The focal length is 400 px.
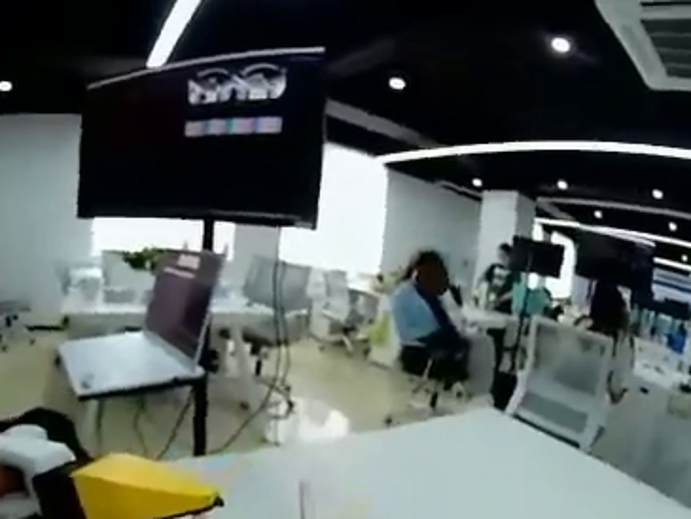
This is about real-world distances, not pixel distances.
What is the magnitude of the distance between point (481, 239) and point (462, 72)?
3.753m

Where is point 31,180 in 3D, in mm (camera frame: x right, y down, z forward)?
(-3321, -1070, 3379)

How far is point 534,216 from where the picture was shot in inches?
249.10

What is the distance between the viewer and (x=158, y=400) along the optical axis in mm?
2474

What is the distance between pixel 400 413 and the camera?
2.910 meters

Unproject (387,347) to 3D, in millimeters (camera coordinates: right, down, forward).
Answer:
(439, 880, 4030)

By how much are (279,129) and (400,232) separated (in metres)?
5.384

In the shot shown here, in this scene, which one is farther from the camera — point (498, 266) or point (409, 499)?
point (498, 266)

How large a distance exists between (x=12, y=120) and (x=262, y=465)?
482.2cm

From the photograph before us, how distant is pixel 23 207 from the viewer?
3.328 metres

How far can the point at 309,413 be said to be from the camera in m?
2.665

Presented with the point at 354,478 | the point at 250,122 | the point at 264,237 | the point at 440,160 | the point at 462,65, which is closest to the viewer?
the point at 354,478

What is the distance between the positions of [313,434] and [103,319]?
1.452 metres

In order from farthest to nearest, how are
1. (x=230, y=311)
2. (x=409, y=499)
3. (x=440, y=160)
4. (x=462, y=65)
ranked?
(x=440, y=160), (x=462, y=65), (x=230, y=311), (x=409, y=499)

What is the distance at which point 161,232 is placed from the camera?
14.054 feet

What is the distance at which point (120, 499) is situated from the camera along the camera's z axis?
9.2cm

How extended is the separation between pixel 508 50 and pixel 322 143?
8.750 feet

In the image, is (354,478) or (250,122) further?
(250,122)

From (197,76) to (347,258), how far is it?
4860mm

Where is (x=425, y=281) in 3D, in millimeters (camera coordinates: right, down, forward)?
(521, 127, 2593)

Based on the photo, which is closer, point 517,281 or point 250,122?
point 250,122

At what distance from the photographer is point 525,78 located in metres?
2.880

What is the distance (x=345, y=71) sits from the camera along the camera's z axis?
3.550 m
